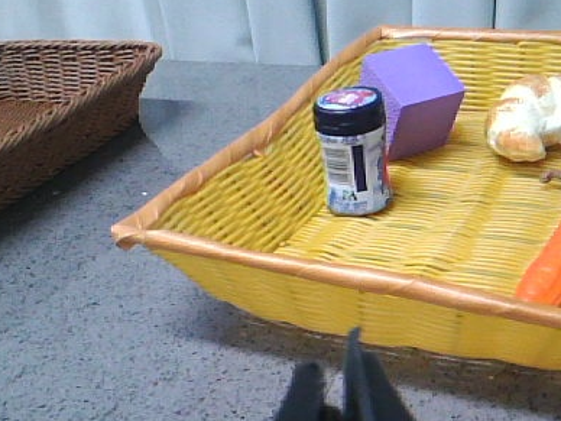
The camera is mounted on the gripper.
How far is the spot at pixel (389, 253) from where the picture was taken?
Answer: That's 44.1 centimetres.
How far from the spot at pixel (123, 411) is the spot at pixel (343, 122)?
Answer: Roughly 21.7 centimetres in a straight line.
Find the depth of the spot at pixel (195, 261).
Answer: 35.6 centimetres from the camera.
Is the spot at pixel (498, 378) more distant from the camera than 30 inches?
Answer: no
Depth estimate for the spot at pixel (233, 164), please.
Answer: Its depth is about 46.5 centimetres.
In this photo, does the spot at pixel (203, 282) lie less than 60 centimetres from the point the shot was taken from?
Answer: yes
